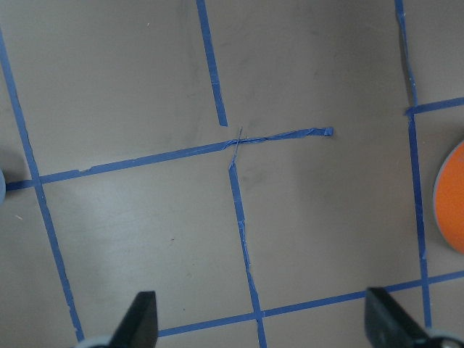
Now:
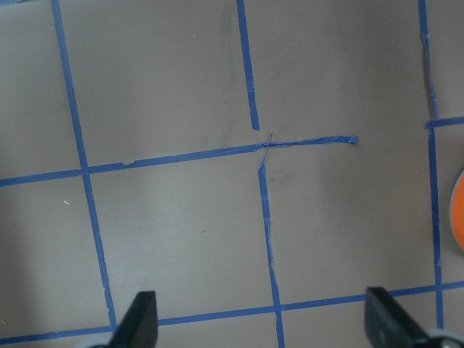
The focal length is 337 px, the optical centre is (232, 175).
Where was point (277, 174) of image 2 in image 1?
[249, 173]
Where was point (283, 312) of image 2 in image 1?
[264, 318]
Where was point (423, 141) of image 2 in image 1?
[403, 129]
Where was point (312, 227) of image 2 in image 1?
[290, 227]
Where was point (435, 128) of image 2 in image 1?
[415, 115]
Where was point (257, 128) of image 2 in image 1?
[225, 124]
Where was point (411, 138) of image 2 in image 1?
[390, 127]
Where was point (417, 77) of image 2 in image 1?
[394, 61]
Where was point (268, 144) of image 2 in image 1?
[238, 141]
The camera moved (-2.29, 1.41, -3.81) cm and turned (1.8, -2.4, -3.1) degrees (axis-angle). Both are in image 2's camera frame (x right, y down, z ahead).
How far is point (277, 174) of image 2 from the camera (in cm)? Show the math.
In image 1: (249, 173)
Lens distortion: small
Corrected for the turn = (249, 173) rotated by (-1.8, 2.4, 3.1) degrees = (263, 185)
Disparity in x = 263 − 277 = -14 px
Pixels from centre = 263 − 232 = 31 px
Depth = (focal length × move right − pixels from centre × move ahead) / disparity = (337 × (-2.29) − 31 × (-3.81)) / (-14) = (-771.73 − (-118.11)) / (-14) = -653.62 / (-14) = 46.7 cm
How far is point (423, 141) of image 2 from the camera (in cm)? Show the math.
In image 1: (403, 129)
Lens distortion: small
Corrected for the turn = (403, 129) rotated by (-1.8, 2.4, 3.1) degrees = (423, 149)
Disparity in y = 149 − 141 = 8 px, too small to triangulate
Estimated depth ≈ 46.1 cm
